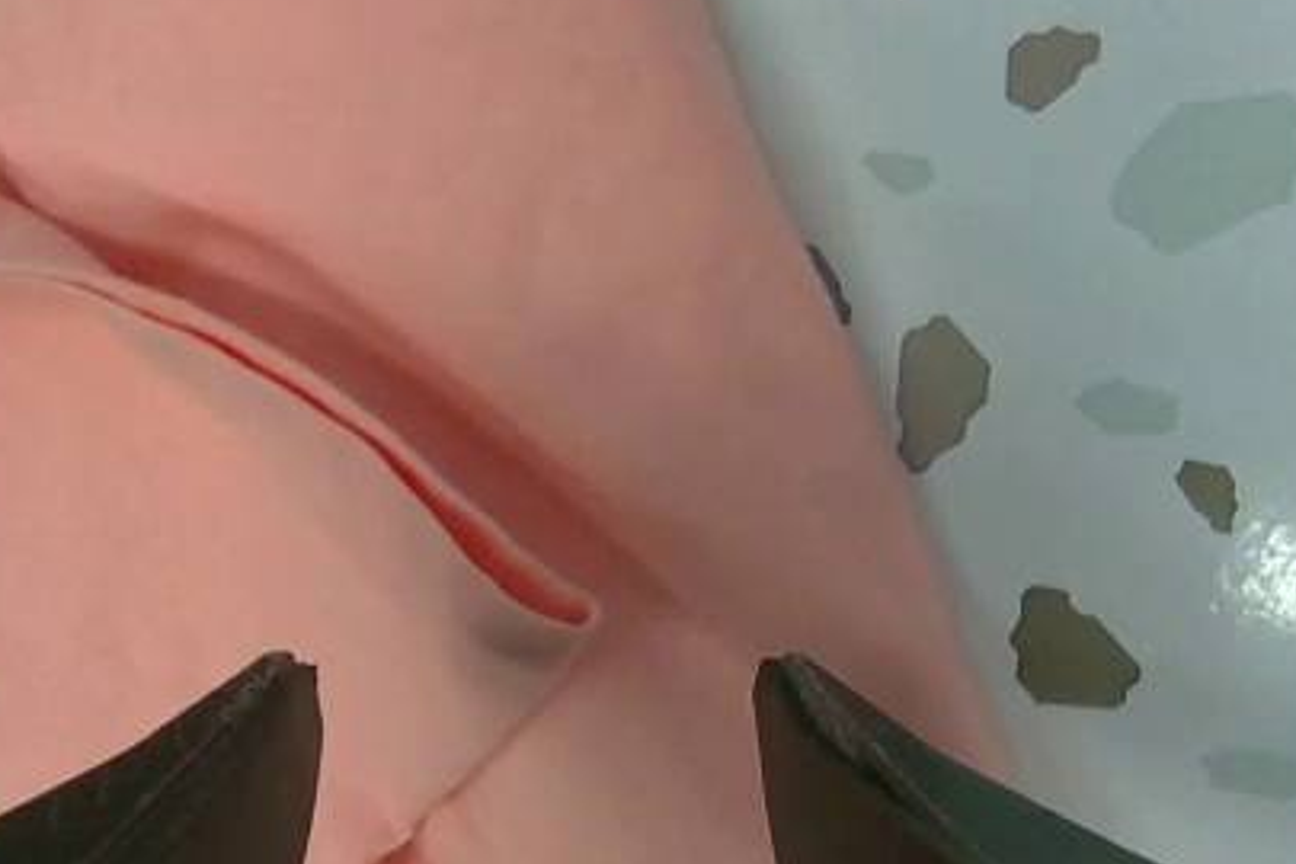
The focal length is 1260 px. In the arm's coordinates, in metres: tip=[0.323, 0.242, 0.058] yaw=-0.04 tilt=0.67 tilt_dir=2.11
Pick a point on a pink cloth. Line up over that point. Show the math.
Pink cloth: pixel (129, 216)
Going straight down, the gripper lands at: (635, 581)
Gap right in the image ~ -0.080 m
Gap up in the image ~ 0.049 m
Image right, in the arm's axes = (cos(yaw), sin(yaw)) = (cos(-0.04), sin(-0.04)) = (0.999, -0.040)
Image up, in the arm's axes = (-sin(yaw), cos(yaw)) = (0.040, 0.999)
Move = gap right * image right + gap up * image up = -0.080 * (0.999, -0.040) + 0.049 * (0.040, 0.999) = (-0.078, 0.052) m
New position = tip + move = (0.323, 0.242) + (-0.078, 0.052) = (0.245, 0.294) m
Length of the move = sqrt((-0.078)**2 + 0.052**2) = 0.094 m
Lined up before moving (within 0.02 m)? 0.094 >= 0.02, so no
